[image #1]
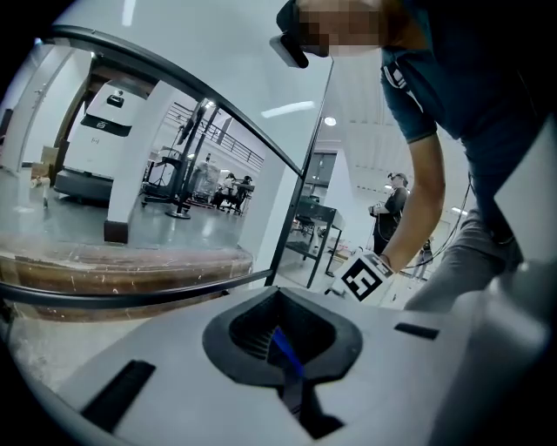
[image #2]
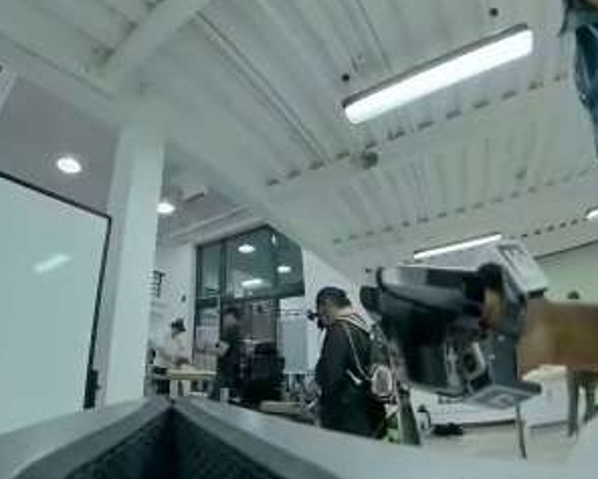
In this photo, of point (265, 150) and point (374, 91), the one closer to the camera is point (374, 91).
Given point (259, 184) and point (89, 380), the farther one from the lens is point (259, 184).
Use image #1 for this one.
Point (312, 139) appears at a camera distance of 0.49 meters.
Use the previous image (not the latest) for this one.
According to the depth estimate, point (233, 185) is 3.16 meters from the camera.
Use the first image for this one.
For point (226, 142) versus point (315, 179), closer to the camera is point (226, 142).
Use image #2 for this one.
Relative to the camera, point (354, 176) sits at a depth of 2.68 meters.
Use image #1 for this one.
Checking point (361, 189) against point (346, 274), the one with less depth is point (346, 274).
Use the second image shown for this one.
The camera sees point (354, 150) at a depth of 2.59 meters.
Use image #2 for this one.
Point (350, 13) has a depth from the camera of 1.57 meters.
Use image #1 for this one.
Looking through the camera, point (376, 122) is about 1.70 meters away.
